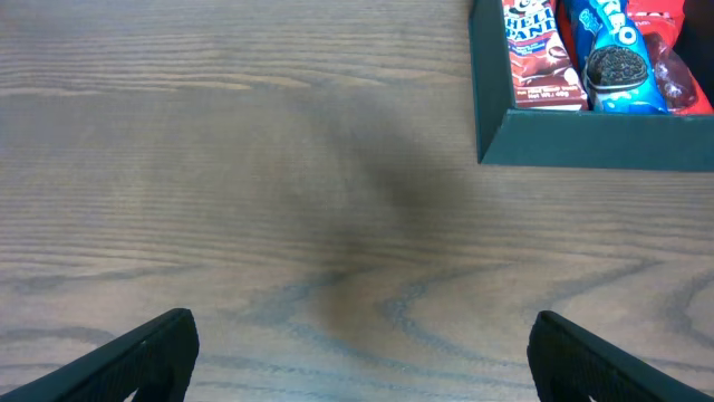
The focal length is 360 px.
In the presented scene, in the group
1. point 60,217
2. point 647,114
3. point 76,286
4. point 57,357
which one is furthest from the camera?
point 60,217

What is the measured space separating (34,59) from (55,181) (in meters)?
0.168

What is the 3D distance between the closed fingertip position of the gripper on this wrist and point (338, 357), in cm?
18.9

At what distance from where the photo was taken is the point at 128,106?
0.364m

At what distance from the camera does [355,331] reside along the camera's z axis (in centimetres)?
27.2

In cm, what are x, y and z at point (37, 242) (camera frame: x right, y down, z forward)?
(-28.1, 3.6, 31.2)

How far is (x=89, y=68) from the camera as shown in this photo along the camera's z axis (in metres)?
0.387

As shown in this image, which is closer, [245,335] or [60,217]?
[245,335]

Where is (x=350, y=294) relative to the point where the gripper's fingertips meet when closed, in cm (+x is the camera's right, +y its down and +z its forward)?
(-0.6, 3.8, 18.7)

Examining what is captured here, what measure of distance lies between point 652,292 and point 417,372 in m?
0.188

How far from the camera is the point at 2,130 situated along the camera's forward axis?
360mm

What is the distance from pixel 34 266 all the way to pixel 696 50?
1.995 ft

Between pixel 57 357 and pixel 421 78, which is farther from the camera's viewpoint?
pixel 421 78

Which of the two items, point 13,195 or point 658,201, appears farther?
point 13,195

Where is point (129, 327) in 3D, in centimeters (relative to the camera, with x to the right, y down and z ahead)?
(-18.1, 9.9, 28.1)

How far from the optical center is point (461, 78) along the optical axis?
356 millimetres

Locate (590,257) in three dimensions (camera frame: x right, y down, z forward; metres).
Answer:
(0.182, 0.044, 0.284)

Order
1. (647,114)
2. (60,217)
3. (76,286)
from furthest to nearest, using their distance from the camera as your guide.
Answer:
(60,217), (76,286), (647,114)

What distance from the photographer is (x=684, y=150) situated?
11.27 inches

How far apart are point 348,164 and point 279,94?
0.107 m

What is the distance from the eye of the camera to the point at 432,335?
0.881ft

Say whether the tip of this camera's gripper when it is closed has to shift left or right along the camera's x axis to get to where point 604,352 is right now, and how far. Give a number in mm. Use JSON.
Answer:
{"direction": "right", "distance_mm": 48}

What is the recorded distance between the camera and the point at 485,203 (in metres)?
0.306

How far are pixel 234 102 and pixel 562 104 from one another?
0.295 metres

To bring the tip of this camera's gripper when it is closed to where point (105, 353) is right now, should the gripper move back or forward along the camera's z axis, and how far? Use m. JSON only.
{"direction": "back", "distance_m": 0.027}

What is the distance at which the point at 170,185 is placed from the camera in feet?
1.073

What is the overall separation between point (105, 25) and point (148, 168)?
0.211 metres
